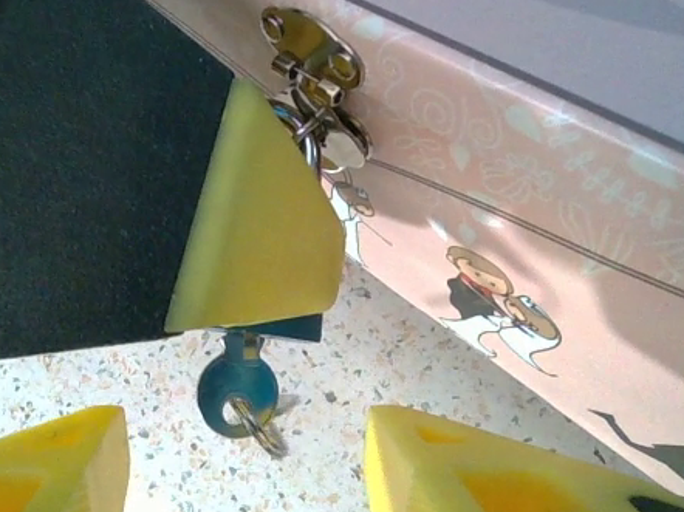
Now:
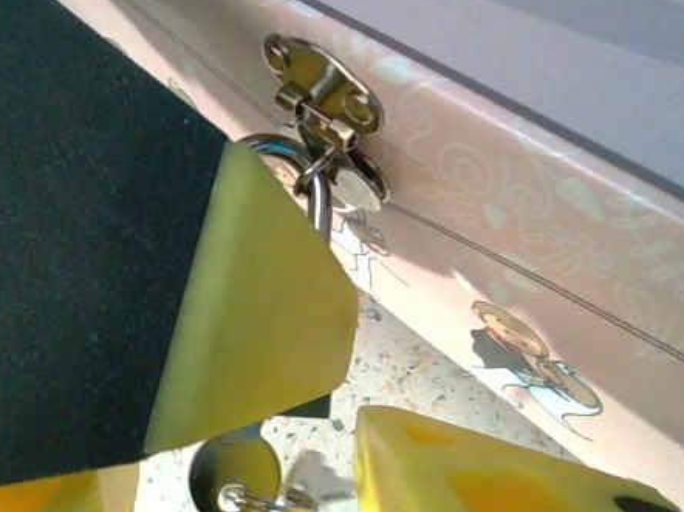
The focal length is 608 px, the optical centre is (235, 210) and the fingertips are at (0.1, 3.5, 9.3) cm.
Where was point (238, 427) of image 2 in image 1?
[241, 326]
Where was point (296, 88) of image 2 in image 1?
[289, 56]
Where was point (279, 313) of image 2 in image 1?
[276, 221]
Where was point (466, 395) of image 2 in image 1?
[451, 364]
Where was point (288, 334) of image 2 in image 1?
[284, 243]
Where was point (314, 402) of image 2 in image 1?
[306, 318]
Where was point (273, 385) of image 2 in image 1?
[271, 292]
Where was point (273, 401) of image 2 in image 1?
[271, 306]
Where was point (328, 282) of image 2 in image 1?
[318, 205]
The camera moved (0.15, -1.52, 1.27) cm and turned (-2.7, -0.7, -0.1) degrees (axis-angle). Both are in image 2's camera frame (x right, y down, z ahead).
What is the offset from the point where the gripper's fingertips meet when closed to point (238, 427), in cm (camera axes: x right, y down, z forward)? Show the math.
Same point in image 1: (241, 326)
Lens distortion: small
Without the rotation = (241, 326) rotated by (2.7, 0.7, 0.1) degrees = (248, 297)
Disparity in y = 297 - 427 = -130 px
Pixels from centre = 297 - 210 = 87 px
Depth = (focal length * move down - pixels from centre * move ahead) / disparity = (608 * (-1.52) - 87 * 1.27) / (-130) = (-924.16 - 110.49) / (-130) = -1034.65 / (-130) = 8.0 cm
Right of the camera = (x - centre x) * depth / focal length = (238 - 235) * 8.0 / 608 = 0.0 cm
Down from the camera = (y - centre y) * depth / focal length = (427 - 210) * 8.0 / 608 = 2.9 cm
From the fingertips = (right, down, depth) - fingertips = (0.0, 2.9, 8.0) - (0.1, 3.5, 9.3) = (-0.1, -0.6, -1.3) cm
Between the fingers? maybe
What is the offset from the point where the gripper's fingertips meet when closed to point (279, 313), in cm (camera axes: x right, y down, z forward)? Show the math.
Same point in image 1: (276, 221)
Lens distortion: small
Without the rotation = (276, 221) rotated by (2.7, 0.7, 0.1) degrees = (283, 192)
Disparity in y = 192 - 313 = -121 px
Pixels from centre = 192 - 210 = -18 px
Depth = (focal length * move down - pixels from centre * move ahead) / disparity = (608 * (-1.52) - (-18) * 1.27) / (-121) = (-924.16 - (-22.86)) / (-121) = -901.3 / (-121) = 7.4 cm
Right of the camera = (x - centre x) * depth / focal length = (279 - 235) * 7.4 / 608 = 0.5 cm
Down from the camera = (y - centre y) * depth / focal length = (313 - 210) * 7.4 / 608 = 1.3 cm
From the fingertips = (right, down, depth) - fingertips = (0.5, 1.3, 7.4) - (0.1, 3.5, 9.3) = (0.4, -2.2, -1.9) cm
Between the fingers? no
